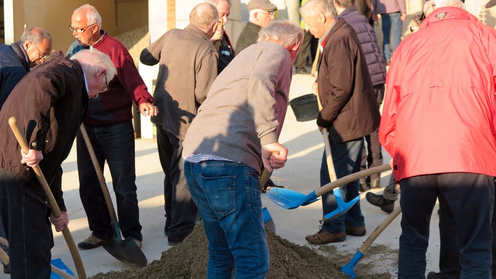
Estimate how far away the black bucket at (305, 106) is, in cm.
537.5
